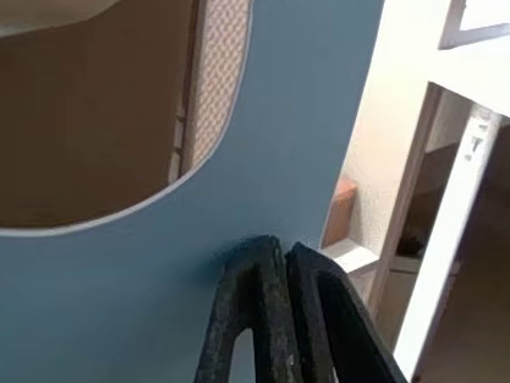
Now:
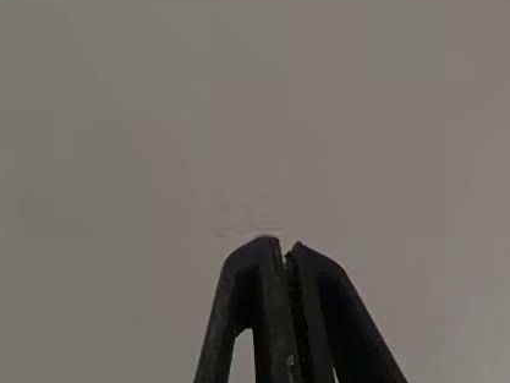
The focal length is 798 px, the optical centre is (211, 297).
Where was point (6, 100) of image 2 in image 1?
out of view
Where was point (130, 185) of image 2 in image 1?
out of view
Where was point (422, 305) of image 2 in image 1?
out of view
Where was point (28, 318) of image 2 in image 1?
out of view
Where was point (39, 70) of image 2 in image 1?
out of view
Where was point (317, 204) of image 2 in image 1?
out of view
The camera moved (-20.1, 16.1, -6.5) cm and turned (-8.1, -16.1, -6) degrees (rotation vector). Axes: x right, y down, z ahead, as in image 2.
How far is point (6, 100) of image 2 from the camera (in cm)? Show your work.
Same point in image 1: out of view, so can't triangulate
Depth ≈ 28.9 cm
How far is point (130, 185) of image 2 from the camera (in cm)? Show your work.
Same point in image 1: out of view, so can't triangulate
Depth ≈ 32.5 cm
